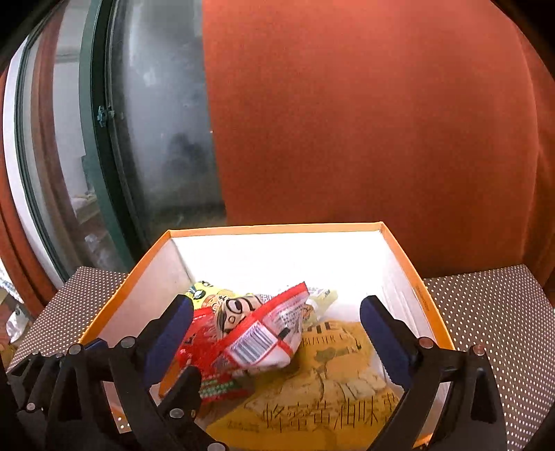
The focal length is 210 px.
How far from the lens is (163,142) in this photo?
44.4 centimetres

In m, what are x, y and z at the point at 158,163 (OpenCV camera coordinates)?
(-0.305, -0.192, 0.477)

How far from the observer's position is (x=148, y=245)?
0.621 metres

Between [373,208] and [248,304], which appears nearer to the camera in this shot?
[248,304]

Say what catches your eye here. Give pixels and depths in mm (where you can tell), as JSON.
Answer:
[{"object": "box", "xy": [278, 227], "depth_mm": 272}, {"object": "red packet", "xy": [205, 350]}, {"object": "big yellow bag", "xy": [340, 389], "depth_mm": 120}, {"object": "face wrapper", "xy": [236, 310], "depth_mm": 158}]

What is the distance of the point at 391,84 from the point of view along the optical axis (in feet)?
0.542

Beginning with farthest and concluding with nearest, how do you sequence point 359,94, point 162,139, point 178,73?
point 162,139, point 178,73, point 359,94

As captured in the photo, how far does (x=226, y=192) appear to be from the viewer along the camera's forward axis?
265 mm

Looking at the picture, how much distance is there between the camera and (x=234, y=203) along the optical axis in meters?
0.273

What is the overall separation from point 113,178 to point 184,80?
33.1cm

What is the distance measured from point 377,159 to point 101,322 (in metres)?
0.346

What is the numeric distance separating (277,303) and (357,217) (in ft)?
0.562

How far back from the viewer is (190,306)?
0.343 feet

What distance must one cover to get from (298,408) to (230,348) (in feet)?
0.220

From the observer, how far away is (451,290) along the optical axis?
0.900 feet

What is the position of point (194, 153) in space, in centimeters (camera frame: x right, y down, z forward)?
(-19.3, -19.9, 45.7)

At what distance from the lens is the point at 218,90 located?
189 millimetres

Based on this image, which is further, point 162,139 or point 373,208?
point 162,139
